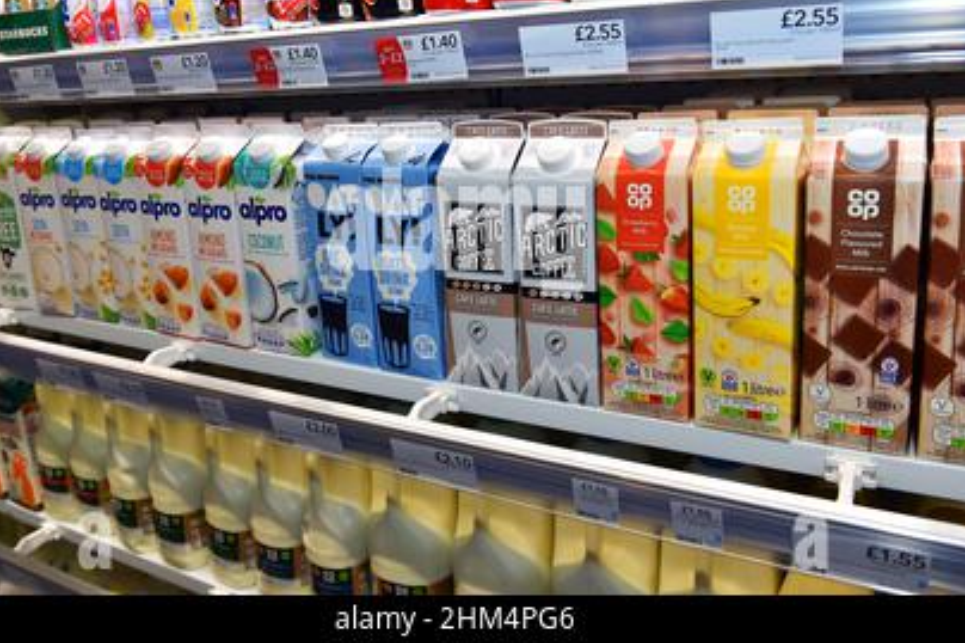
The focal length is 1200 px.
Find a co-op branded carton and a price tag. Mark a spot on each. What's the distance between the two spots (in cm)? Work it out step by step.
Co-op branded carton: pixel (863, 280), depth ≈ 78.8 cm
Price tag: pixel (777, 37), depth ≈ 77.1 cm
Gap across the image ≈ 16.8 cm
Depth gap = 78.8 - 77.1 = 1.7 cm
Straight-line distance = √(gap across the image² + depth gap²) = √(16.8² + 1.7²) = 16.9 cm
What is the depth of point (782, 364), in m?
0.827
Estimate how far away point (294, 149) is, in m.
1.042
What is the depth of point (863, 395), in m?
0.808
